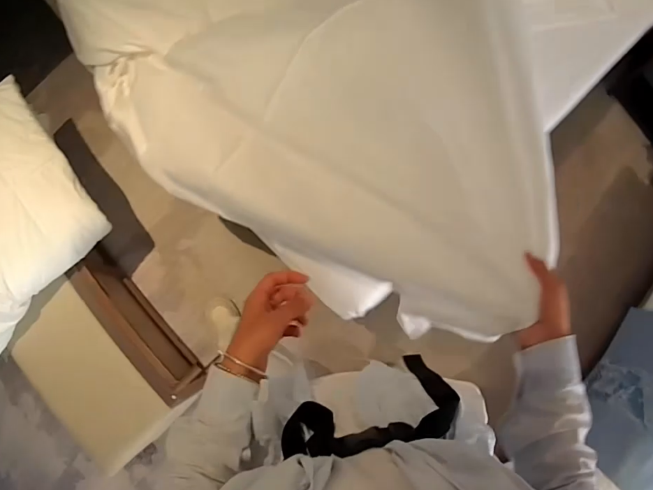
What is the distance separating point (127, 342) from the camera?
1.028 m

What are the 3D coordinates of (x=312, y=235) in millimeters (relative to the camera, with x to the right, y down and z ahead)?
(-20, -14, 608)

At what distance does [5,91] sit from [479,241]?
1278mm

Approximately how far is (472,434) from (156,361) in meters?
0.851

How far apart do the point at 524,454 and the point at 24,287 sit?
3.595ft

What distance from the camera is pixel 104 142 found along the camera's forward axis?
4.767 feet

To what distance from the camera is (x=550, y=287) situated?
43.9cm

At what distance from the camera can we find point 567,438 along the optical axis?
1.166 feet

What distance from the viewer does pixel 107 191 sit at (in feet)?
4.646

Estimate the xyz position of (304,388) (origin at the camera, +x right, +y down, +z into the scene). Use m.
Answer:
(-0.033, 0.202, 0.584)

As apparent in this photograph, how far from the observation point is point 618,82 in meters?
1.510

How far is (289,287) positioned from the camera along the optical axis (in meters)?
0.506

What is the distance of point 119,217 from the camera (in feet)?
4.602

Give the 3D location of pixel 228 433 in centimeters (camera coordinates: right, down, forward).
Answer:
(-10.1, 18.6, 39.2)

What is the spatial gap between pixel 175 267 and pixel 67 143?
711 mm

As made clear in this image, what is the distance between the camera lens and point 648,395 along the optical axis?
0.787m
